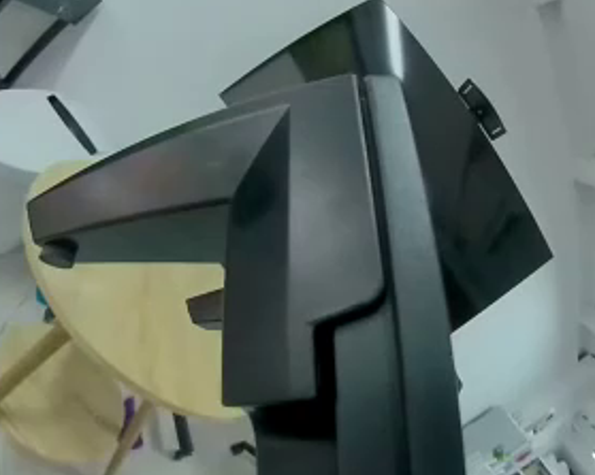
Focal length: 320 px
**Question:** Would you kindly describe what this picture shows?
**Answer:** A tilted wrist-camera view shows a black gripper up close, with a light wooden table, a dark screen and pale walls in a room behind it.

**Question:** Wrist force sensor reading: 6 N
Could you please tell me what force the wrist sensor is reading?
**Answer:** It reads 6 N.

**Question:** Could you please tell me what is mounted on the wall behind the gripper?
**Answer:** A large dark screen is on the wall behind the gripper.

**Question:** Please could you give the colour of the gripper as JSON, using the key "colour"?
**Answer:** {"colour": "black"}

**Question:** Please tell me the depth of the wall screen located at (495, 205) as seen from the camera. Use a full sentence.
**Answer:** From where the picture was taken, the wall screen located at (495, 205) is about 101.2 centimetres away.

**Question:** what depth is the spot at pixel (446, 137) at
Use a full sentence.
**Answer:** The range from the camera to the spot at pixel (446, 137) is 103.2 centimetres.

